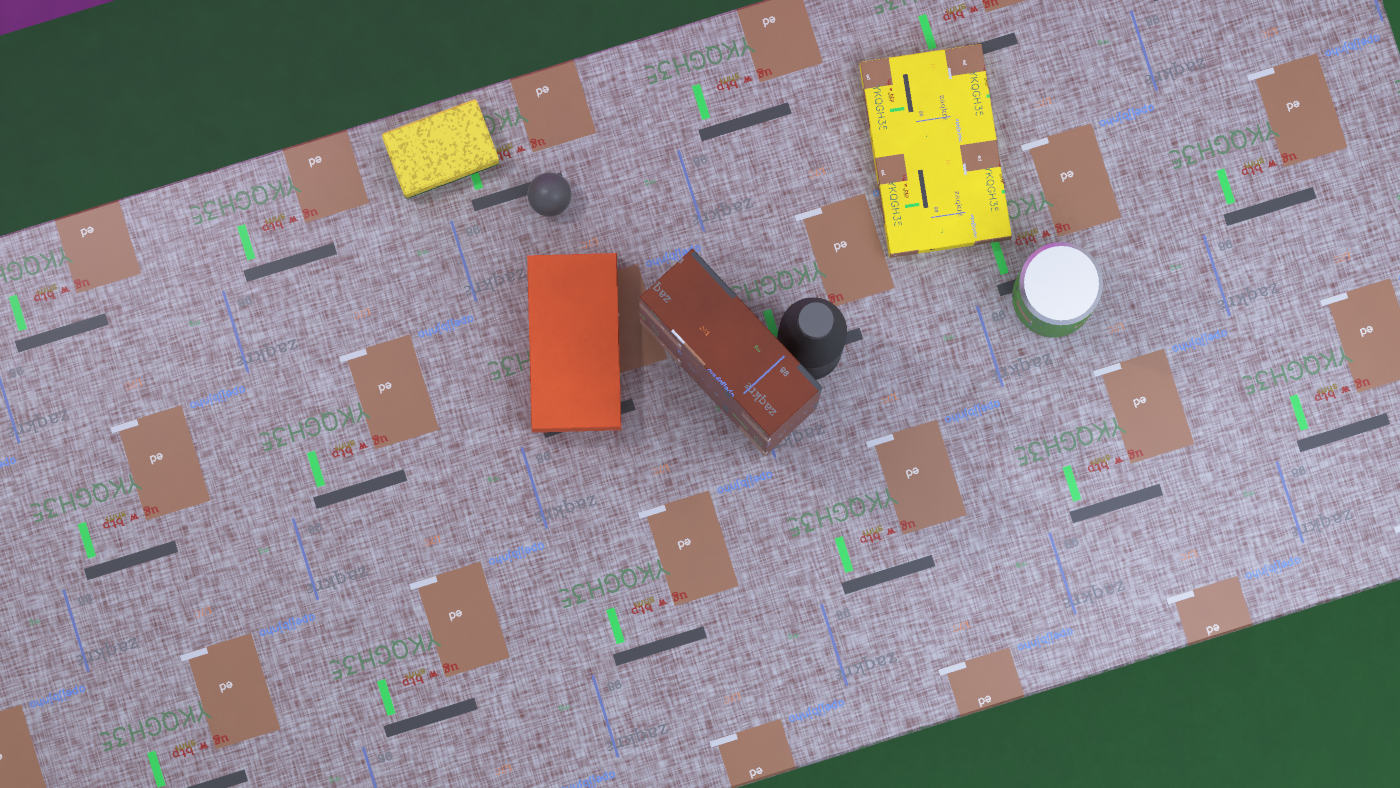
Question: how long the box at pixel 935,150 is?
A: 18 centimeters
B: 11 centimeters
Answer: A: 18 centimeters

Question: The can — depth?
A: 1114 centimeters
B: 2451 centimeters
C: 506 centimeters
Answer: C: 506 centimeters

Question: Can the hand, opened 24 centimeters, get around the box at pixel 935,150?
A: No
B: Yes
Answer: B: Yes

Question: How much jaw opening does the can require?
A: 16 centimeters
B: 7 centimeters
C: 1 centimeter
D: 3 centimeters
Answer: B: 7 centimeters

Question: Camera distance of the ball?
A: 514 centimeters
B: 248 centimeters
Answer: A: 514 centimeters

